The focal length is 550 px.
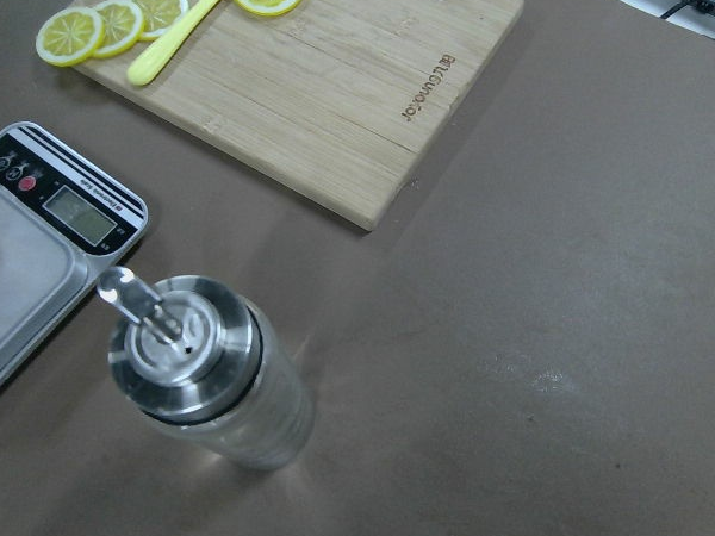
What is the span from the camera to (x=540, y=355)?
351mm

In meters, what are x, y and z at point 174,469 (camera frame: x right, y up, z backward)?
(-0.110, -0.122, -0.332)

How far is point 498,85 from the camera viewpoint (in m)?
0.433

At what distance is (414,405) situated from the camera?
342 mm

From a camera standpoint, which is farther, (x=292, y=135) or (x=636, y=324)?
(x=292, y=135)

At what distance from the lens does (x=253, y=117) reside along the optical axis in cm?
41.1

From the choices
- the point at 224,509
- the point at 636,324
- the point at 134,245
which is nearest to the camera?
the point at 224,509

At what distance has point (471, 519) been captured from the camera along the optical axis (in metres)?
0.316

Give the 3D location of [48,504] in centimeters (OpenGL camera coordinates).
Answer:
(-18.5, -14.1, -32.7)

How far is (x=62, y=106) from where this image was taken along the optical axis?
0.442 m

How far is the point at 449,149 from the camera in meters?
0.412

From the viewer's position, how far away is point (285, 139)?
0.402 metres

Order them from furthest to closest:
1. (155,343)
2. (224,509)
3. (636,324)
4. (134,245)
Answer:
(134,245), (636,324), (224,509), (155,343)

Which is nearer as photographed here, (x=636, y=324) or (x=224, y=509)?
(x=224, y=509)

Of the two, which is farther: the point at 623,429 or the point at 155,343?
the point at 623,429

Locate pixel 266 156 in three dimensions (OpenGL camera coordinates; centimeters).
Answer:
(-6.6, 8.1, -39.7)

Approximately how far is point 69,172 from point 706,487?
1.500ft

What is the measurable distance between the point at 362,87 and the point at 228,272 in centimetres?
17.2

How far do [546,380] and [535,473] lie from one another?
56mm

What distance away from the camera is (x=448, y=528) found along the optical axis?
0.315 meters

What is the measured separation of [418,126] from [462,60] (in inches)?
2.80

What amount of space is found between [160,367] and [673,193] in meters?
0.367

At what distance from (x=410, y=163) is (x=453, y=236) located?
6.0 centimetres
